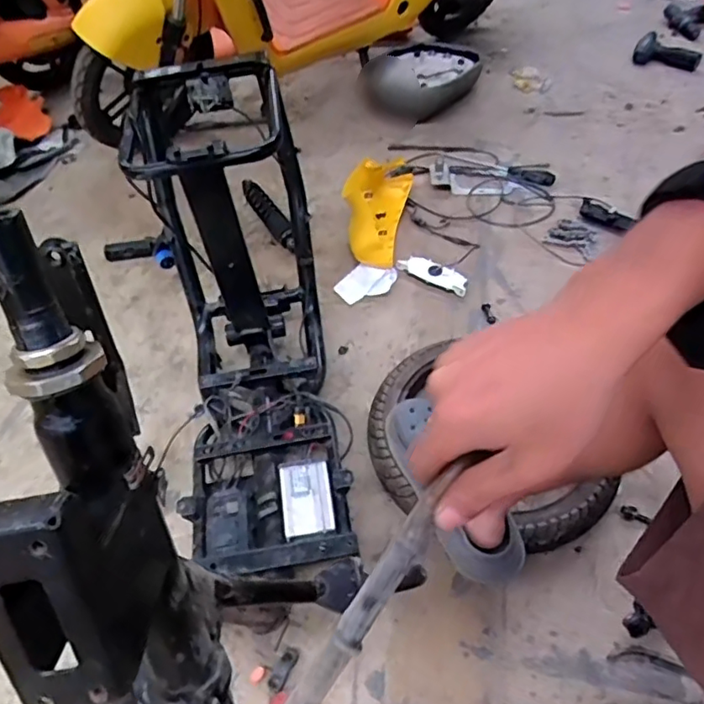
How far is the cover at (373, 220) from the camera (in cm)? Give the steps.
Opposite edges: (397, 158), (371, 266)
True size ≈ 24.0 cm
Size in the image = sqrt((397 - 371)^2 + (266 - 158)^2) = 111 px
Focal length ≈ 570 px
Distance from the camera = focal length * true size / size in the image = 570 * 24.0 / 111 = 123.2 cm
